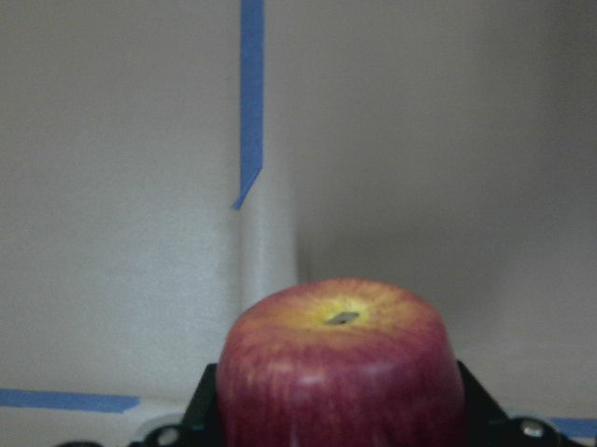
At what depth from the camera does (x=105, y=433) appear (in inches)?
8.73

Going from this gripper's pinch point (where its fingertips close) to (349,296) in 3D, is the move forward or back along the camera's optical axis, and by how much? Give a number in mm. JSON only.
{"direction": "back", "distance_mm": 24}

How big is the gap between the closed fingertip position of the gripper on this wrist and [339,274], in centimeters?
4.9

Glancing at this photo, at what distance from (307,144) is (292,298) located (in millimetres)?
76

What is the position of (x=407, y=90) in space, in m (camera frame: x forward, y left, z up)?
(0.177, -0.044, 0.054)

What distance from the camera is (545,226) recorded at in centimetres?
18.3

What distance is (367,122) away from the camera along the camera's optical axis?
18.1 centimetres

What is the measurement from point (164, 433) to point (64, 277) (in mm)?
131

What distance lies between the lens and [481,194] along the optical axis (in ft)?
0.60

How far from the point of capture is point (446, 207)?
18.5 cm

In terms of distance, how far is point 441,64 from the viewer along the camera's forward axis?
17.4 cm

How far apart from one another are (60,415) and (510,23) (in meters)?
0.28

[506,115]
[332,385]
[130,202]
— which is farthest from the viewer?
[130,202]

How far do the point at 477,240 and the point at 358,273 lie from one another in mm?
53

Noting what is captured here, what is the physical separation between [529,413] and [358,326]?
0.434 ft

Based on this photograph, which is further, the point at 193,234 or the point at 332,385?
the point at 193,234

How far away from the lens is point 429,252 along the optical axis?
18.9 cm

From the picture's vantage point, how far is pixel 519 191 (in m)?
0.18

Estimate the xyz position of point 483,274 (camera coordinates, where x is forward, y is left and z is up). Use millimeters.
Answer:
(189, -80, -22)

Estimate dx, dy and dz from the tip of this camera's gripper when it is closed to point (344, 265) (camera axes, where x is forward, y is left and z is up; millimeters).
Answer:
(34, -8, 39)

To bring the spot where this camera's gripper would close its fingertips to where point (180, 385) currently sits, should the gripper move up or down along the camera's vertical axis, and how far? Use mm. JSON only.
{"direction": "down", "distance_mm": 22}

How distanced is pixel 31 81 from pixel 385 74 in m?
0.15

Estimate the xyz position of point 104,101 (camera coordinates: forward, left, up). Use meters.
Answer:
(0.189, 0.085, 0.053)

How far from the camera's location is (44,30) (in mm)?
185

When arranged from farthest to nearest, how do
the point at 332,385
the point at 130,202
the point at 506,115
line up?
1. the point at 130,202
2. the point at 506,115
3. the point at 332,385

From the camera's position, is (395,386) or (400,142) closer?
(395,386)

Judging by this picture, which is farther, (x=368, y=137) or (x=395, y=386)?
(x=368, y=137)
